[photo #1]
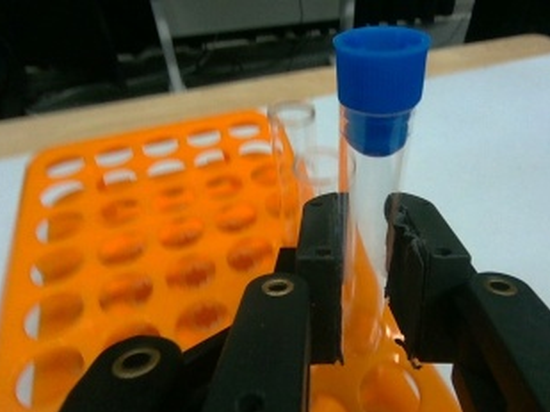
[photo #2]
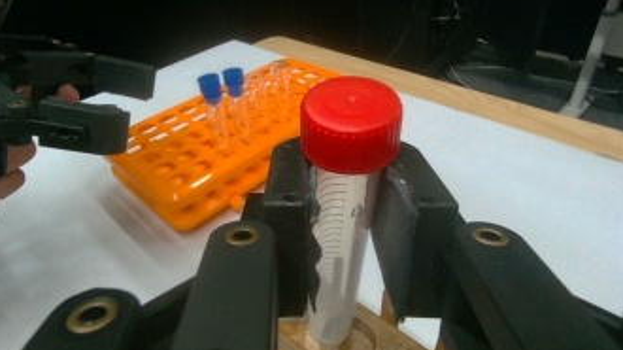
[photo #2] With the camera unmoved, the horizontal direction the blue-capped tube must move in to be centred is right.
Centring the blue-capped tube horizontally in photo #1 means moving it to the left.
